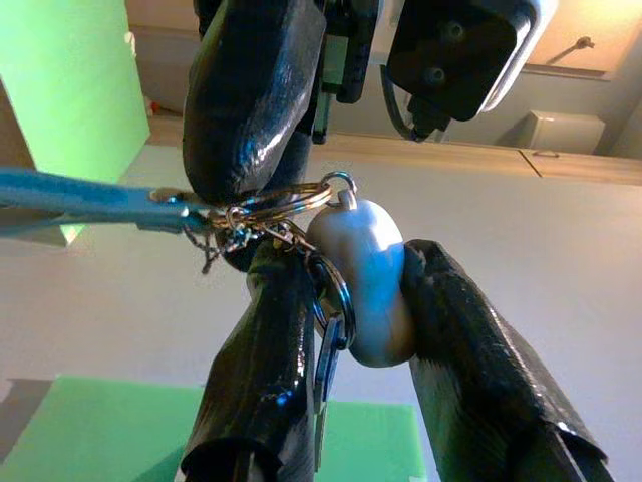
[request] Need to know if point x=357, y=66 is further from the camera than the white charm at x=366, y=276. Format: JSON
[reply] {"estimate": true}
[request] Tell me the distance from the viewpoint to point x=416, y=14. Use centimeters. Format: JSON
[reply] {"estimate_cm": 13.5}
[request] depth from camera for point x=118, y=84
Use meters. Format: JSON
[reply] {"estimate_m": 0.877}
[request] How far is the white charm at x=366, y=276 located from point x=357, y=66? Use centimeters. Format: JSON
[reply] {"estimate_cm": 10.6}
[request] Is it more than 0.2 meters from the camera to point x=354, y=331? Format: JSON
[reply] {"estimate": false}
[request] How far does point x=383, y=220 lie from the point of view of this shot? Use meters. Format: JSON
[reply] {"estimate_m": 0.092}
